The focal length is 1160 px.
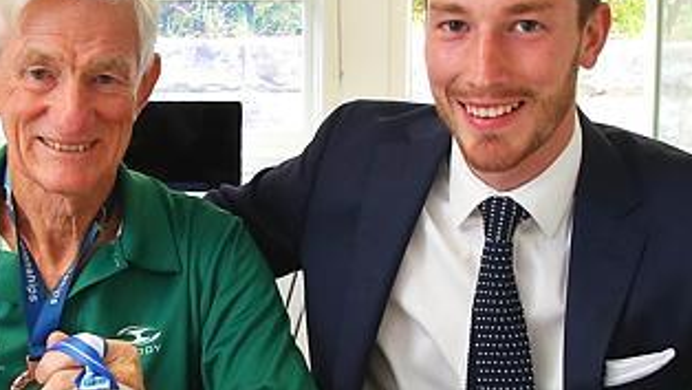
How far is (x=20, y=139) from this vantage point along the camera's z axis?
143cm

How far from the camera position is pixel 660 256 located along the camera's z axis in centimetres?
147

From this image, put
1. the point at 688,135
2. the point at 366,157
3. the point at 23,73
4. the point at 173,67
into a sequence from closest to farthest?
the point at 23,73 < the point at 366,157 < the point at 688,135 < the point at 173,67

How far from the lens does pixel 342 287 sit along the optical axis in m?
1.57

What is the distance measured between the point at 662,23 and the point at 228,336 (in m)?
2.83

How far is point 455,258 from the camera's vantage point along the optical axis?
1564mm

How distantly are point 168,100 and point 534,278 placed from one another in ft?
9.19

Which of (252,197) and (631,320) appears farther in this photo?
(252,197)

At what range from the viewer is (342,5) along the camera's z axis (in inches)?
173

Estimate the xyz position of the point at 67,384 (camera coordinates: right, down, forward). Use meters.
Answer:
(-0.25, 0.17, 1.04)

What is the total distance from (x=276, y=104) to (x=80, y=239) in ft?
10.3

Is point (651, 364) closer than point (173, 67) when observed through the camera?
Yes

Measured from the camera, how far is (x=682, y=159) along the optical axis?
1.58m

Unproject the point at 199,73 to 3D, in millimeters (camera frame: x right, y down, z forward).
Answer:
(-578, -477, 4560)

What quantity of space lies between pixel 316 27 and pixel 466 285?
3.11m

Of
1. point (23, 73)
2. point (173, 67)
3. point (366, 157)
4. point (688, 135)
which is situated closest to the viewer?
point (23, 73)

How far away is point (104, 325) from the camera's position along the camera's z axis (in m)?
1.45

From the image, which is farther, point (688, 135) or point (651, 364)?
point (688, 135)

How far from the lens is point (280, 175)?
1.79 meters

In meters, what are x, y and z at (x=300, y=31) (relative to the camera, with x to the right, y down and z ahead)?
(-0.18, -0.64, 4.58)

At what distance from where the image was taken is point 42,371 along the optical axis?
1.07 m

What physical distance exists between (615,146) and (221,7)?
314 centimetres

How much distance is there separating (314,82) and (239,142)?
0.66 meters
